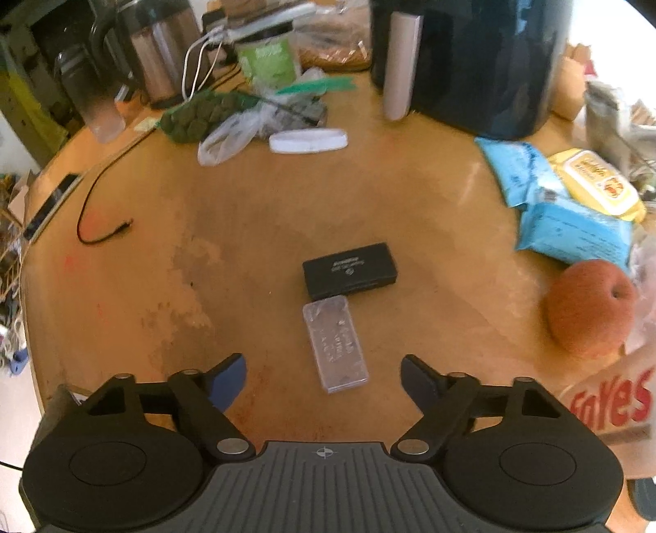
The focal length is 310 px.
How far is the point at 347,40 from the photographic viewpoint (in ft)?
1.441

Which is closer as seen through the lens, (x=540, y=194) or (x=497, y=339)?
(x=497, y=339)

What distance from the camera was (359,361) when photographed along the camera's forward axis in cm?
20.7

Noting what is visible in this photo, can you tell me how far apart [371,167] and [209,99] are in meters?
0.262

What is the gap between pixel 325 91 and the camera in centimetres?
40.1

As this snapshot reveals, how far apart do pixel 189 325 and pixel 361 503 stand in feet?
0.771

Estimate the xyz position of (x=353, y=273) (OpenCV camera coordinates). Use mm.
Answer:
(22, -9, 231)

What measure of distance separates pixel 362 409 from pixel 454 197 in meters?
0.215

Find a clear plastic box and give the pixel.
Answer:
(335, 344)

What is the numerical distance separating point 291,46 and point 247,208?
30.1 centimetres

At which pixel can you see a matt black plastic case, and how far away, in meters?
[350,270], 0.233 meters

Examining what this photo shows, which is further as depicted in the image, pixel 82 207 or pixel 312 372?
pixel 82 207

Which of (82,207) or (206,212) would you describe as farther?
(82,207)

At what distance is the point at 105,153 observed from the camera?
1.431 ft

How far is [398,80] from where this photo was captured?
0.872 ft

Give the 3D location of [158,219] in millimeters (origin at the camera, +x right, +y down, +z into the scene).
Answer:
(-191, -75, 312)

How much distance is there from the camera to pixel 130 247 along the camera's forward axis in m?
0.298

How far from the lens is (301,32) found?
0.459 metres

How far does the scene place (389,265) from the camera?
23.1 centimetres

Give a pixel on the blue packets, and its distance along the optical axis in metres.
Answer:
(570,229), 0.206 metres
